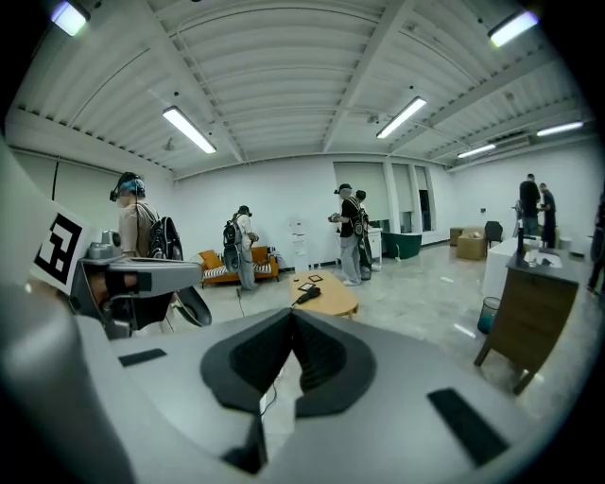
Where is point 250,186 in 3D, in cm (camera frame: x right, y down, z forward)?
(-103.9, -121.7, 294.0)

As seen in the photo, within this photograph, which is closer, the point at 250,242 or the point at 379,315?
the point at 379,315

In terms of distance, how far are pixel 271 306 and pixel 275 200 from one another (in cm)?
214.7

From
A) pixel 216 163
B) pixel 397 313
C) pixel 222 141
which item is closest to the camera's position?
pixel 397 313

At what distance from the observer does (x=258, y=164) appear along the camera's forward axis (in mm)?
2905

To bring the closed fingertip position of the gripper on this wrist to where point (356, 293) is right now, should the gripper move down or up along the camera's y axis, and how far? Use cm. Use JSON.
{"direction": "down", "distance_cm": 66.5}

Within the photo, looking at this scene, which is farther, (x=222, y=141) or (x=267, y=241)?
(x=267, y=241)

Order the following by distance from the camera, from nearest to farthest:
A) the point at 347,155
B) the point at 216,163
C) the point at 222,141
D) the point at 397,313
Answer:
1. the point at 397,313
2. the point at 222,141
3. the point at 216,163
4. the point at 347,155

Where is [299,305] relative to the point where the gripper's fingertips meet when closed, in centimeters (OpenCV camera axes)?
(2.1, 42.3, 90.0)

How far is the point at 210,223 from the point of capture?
293.2 cm

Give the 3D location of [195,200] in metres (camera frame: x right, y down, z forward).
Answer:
(-2.382, -0.960, 2.851)

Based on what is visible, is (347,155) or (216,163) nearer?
(216,163)

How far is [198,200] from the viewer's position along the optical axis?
112.54 inches

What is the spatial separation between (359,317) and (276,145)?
129.91 inches

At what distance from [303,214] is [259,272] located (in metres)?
1.550

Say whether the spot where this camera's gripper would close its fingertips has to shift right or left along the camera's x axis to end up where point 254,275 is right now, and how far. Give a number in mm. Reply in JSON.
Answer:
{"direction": "left", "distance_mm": 785}

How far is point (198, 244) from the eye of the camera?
2939 mm

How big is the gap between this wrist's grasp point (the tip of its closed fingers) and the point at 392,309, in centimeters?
176.6

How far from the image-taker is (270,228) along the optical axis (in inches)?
120.49

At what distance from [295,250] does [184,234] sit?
8.730 feet

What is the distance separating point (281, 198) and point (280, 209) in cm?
25.2

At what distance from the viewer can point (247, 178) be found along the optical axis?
2.916m

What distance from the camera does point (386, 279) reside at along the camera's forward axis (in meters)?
2.062

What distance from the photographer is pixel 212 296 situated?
2.194m

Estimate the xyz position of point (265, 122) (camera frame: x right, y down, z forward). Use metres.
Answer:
(-0.520, -1.943, 1.887)

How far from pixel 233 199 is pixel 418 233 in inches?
200.69

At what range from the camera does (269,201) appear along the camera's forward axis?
118.40 inches
